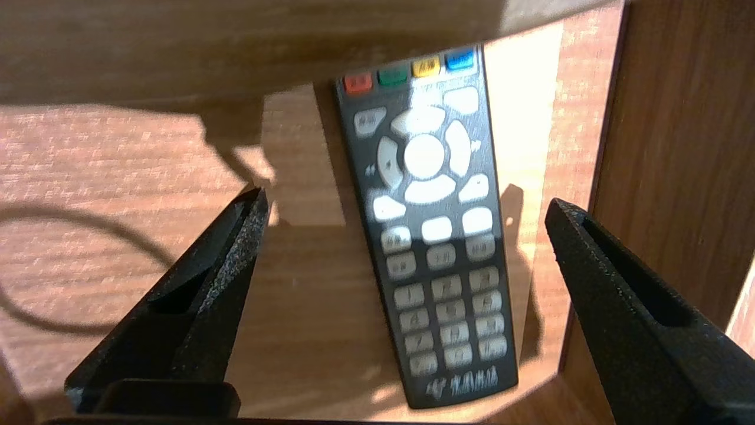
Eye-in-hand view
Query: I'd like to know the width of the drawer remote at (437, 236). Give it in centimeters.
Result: 5.2
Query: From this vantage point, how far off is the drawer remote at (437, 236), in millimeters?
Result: 146
